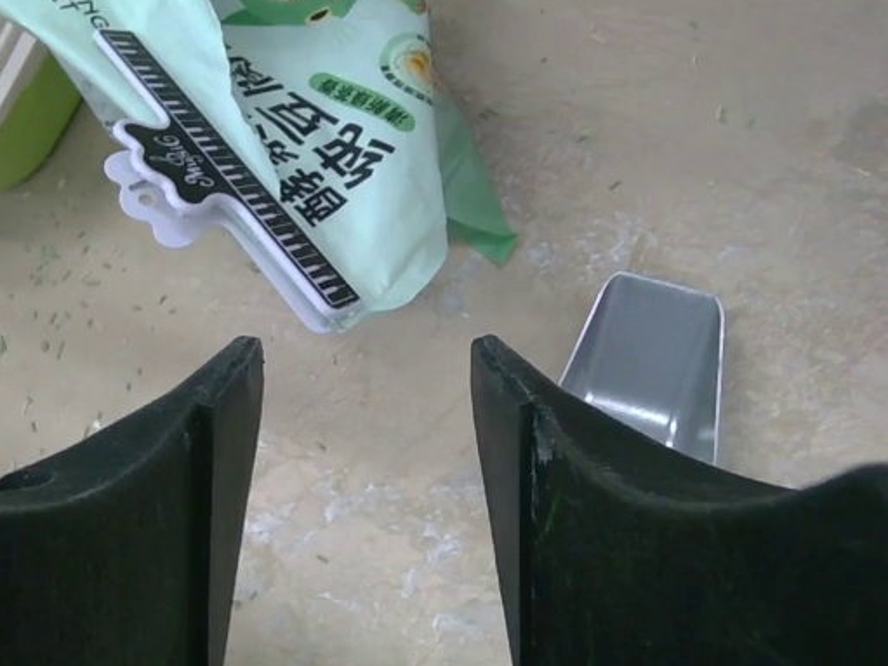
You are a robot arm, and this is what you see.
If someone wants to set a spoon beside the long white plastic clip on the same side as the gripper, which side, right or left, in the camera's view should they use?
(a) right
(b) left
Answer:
(a) right
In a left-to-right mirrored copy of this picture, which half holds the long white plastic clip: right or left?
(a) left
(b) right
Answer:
(b) right
